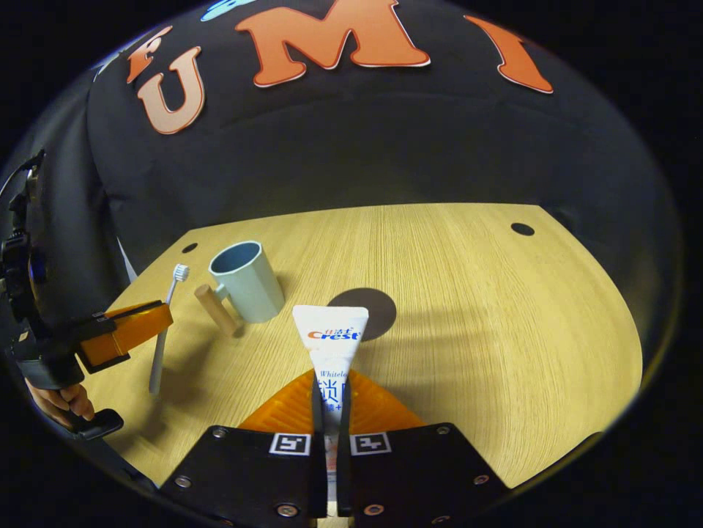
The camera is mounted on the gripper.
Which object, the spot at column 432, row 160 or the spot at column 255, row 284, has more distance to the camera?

The spot at column 432, row 160, it's more distant.

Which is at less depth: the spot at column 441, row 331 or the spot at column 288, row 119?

The spot at column 441, row 331.

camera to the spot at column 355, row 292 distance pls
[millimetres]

Around 339 mm.

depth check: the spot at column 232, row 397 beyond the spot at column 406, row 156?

Nope.

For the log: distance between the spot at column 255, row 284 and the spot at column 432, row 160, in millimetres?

Around 450 mm.

